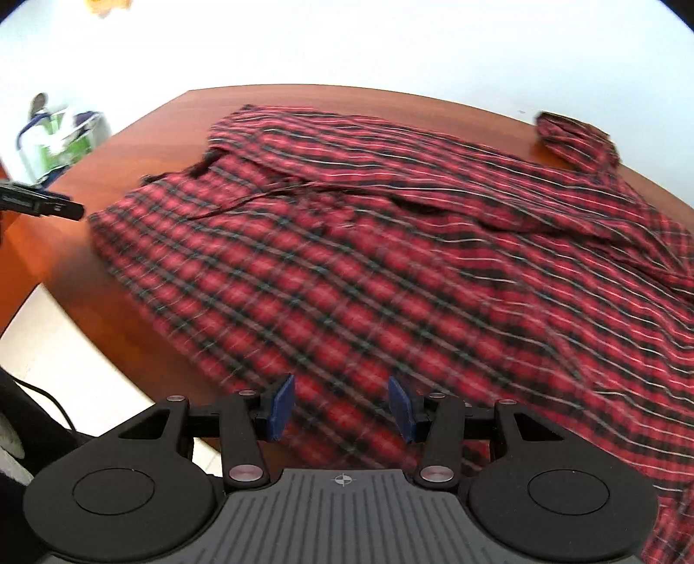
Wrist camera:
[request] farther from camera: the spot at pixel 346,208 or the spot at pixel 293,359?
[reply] spot at pixel 346,208
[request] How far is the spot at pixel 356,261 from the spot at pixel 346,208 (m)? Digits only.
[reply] 0.07
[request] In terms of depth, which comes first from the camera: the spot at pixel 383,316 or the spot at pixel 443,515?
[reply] spot at pixel 443,515
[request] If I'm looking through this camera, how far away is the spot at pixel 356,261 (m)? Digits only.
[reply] 0.27
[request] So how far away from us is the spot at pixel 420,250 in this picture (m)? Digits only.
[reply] 0.27
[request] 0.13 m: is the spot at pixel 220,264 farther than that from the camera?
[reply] yes
